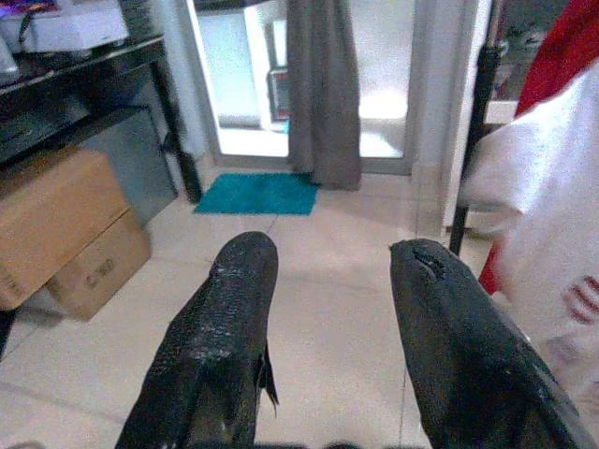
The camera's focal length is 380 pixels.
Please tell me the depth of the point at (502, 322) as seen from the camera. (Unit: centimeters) 6.4 centimeters
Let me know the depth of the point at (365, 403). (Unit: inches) 34.5 inches
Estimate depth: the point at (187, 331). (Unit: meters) 0.061 meters
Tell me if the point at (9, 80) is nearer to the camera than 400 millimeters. no
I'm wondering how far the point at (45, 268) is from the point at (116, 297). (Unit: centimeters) 26.3 centimeters
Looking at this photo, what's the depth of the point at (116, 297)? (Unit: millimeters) 1237 millimeters
